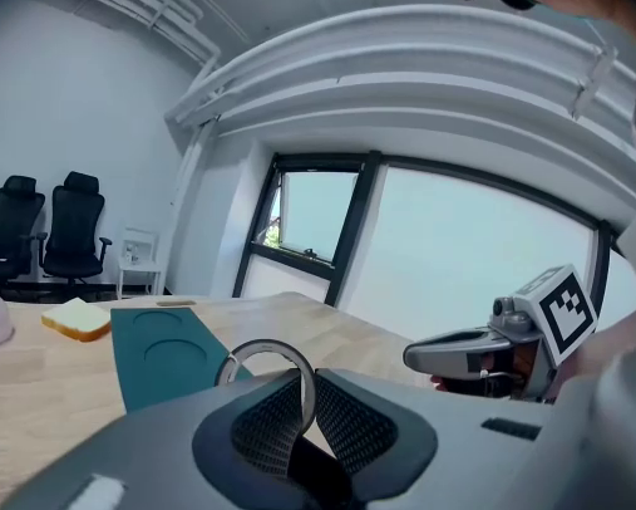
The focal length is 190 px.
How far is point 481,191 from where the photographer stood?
99.1cm

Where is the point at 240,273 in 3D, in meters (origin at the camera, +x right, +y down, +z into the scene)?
(-0.732, 0.162, 1.697)

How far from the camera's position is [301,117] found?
4.203ft

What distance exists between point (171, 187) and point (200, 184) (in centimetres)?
41.9

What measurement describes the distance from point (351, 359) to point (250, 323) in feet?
0.992

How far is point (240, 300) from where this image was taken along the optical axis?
0.663 meters

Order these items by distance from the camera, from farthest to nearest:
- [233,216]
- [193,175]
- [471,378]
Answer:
1. [193,175]
2. [233,216]
3. [471,378]

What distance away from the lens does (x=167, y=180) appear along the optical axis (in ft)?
5.785

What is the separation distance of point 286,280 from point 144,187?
184.7 centimetres

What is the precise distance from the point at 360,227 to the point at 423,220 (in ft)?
1.359

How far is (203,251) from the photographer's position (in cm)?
157.3

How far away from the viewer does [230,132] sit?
5.589 ft

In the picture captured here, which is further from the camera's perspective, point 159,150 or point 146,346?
point 159,150

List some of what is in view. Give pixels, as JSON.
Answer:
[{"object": "thin silver ring", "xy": [251, 349]}]

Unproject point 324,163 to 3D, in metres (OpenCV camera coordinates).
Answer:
(0.051, -0.719, 1.444)

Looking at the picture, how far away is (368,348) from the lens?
55.2 cm

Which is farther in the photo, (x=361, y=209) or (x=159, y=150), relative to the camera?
(x=159, y=150)

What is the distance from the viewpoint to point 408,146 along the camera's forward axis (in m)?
1.072
